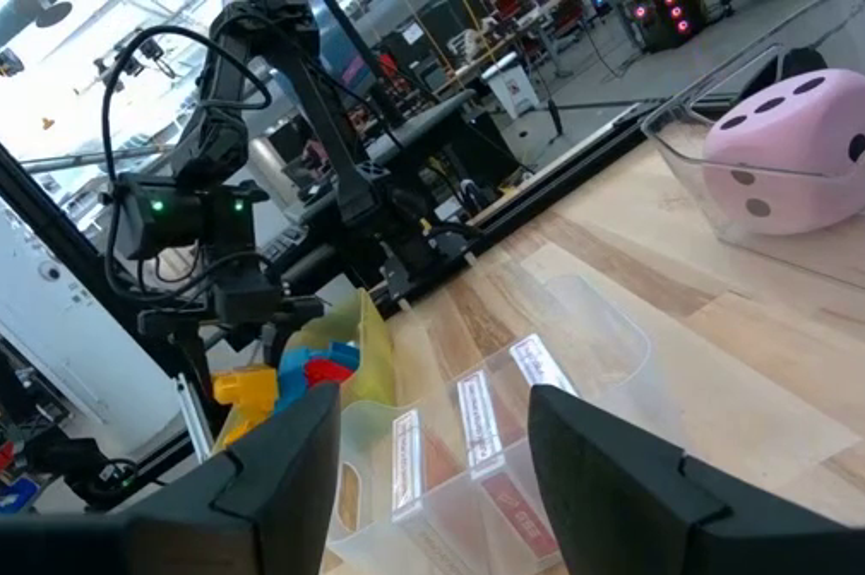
The TCP reaches the pink die after a tool-frame translation of 24 centimetres to the right, 4 centimetres up and 26 centimetres forward.
